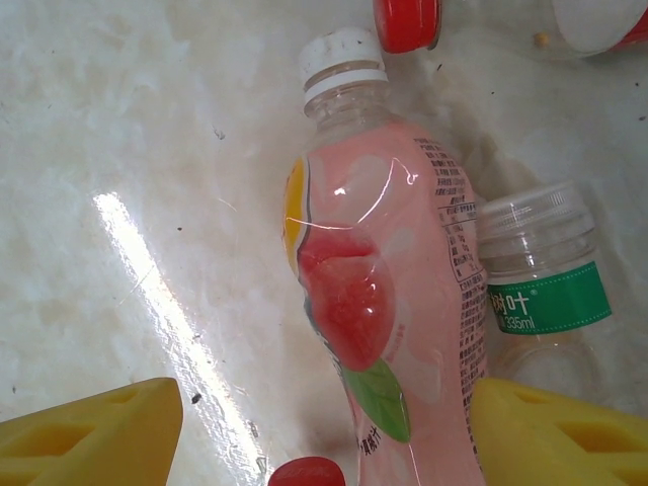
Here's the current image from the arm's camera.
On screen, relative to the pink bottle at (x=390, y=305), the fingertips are lower.
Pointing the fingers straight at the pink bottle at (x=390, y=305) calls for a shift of 1.8 cm right and 0.9 cm up.
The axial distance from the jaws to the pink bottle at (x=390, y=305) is 2.5 cm.
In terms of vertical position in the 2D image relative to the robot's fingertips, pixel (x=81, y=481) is further down.
